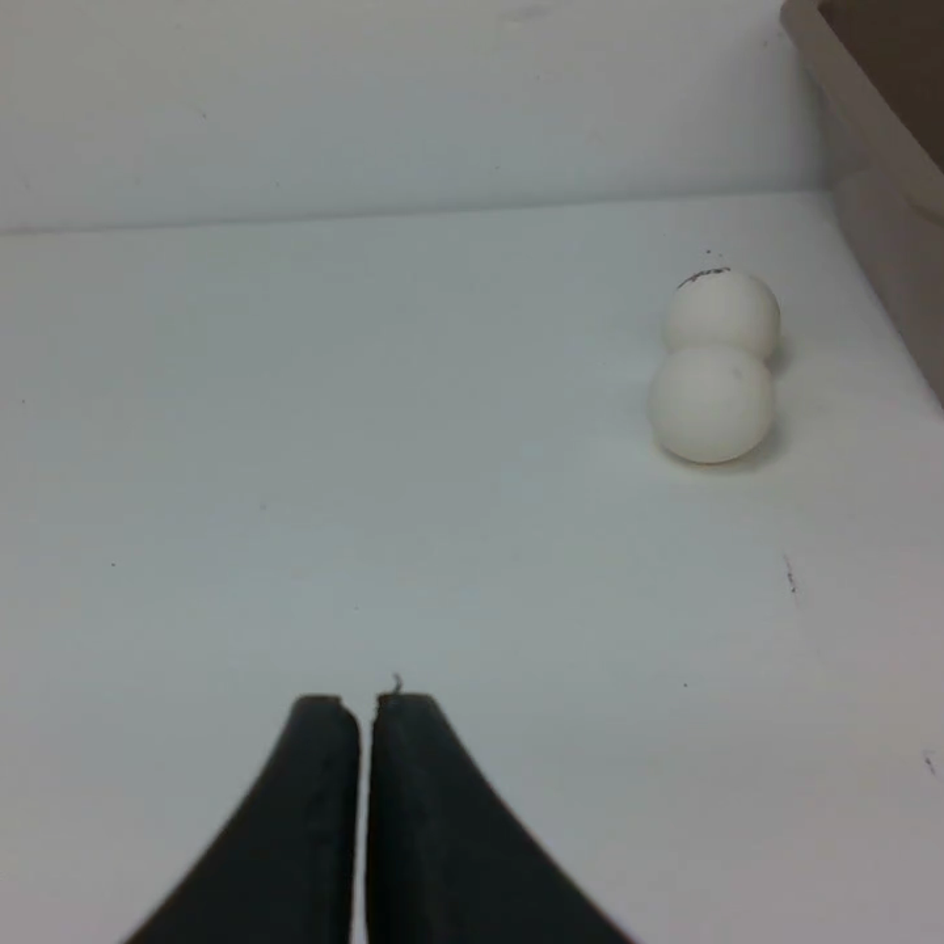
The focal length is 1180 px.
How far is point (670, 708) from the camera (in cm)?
32.2
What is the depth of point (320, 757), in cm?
10.0
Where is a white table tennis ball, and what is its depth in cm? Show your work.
Position in the image: (715, 391)
Edge pixels: (648, 405), (774, 405)
Size in pixels = 774 − 648 = 126 px
Physical size ≈ 3.9 cm
Distance from the camera = focal length × physical size ÷ size in pixels = 1180 × 3.9 ÷ 126 = 36.5 cm
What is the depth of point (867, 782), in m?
0.299
